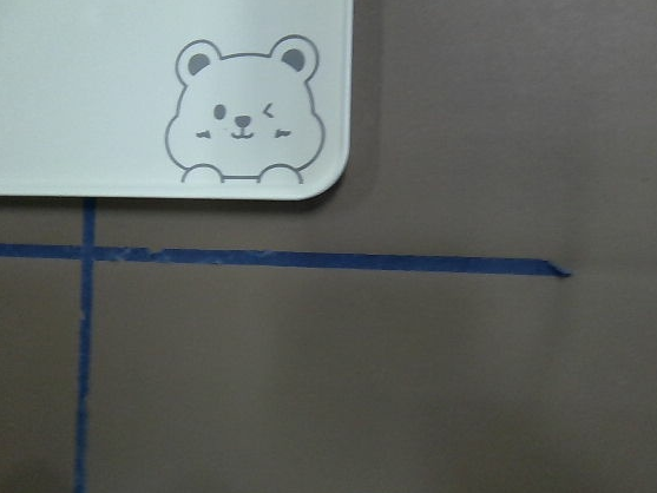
Question: Point (x=177, y=352) from point (x=317, y=191), distance?
a. 0.15 m
b. 0.03 m
c. 0.02 m
d. 0.07 m
Answer: a. 0.15 m

Question: Distance of point (x=59, y=370) from the lens?
a. 0.12 m
b. 0.22 m
c. 0.40 m
Answer: c. 0.40 m

Question: What's the camera depth reading for point (x=162, y=109)?
a. 0.38 m
b. 0.71 m
c. 2.43 m
d. 1.31 m
Answer: a. 0.38 m

Question: Is it point (x=21, y=53) or point (x=302, y=280) that's farther from the camera?
a. point (x=302, y=280)
b. point (x=21, y=53)
Answer: b. point (x=21, y=53)

Question: How far is point (x=317, y=191) from where the picture was taken?
a. 0.21 m
b. 0.13 m
c. 0.35 m
Answer: c. 0.35 m

